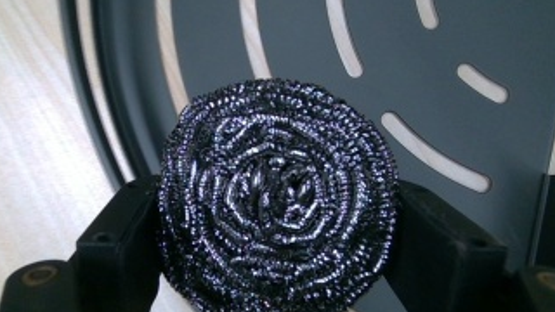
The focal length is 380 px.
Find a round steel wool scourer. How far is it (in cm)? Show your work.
Pixel: (278, 191)
Opposite edges: (160, 206), (396, 206)
Apparent size = 396 - 160 = 236 px
True size ~ 4.4 cm
Depth = focal length * true size / apparent size = 380 * 4.4 / 236 = 7.1 cm
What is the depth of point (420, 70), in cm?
16.8
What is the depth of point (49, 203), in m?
0.18
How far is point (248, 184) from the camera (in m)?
0.07
